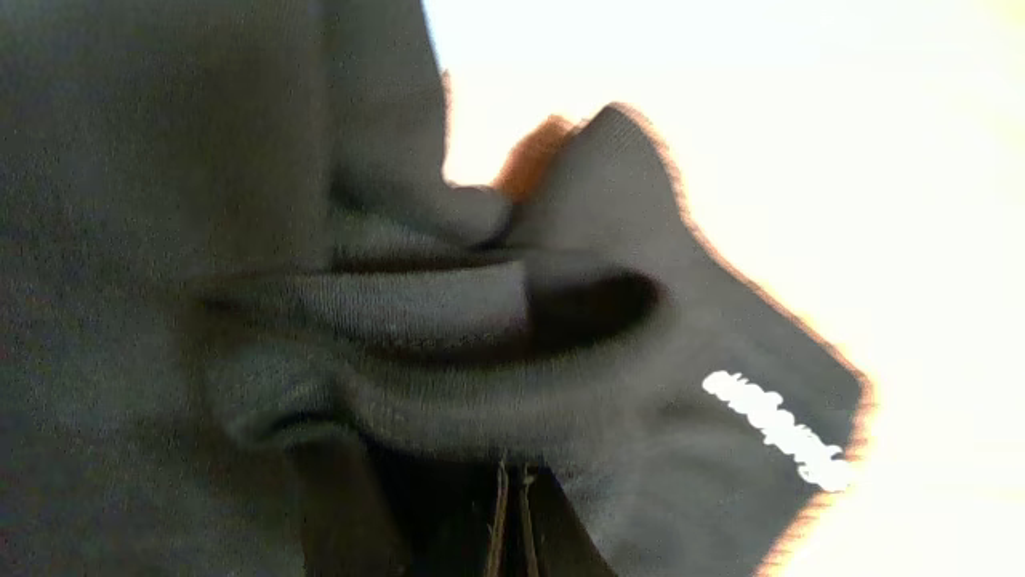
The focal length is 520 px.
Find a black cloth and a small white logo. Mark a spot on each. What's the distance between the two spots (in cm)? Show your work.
Black cloth: at (314, 334), depth ≈ 13.1 cm
Small white logo: at (756, 403), depth ≈ 18.9 cm
Gap across the image ≈ 14.2 cm
Depth gap = 18.9 - 13.1 = 5.8 cm
Distance = √(gap across the image² + depth gap²) = √(14.2² + 5.8²) = 15.3 cm
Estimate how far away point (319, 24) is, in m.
0.130
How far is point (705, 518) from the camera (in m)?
0.188
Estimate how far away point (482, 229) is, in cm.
14.3
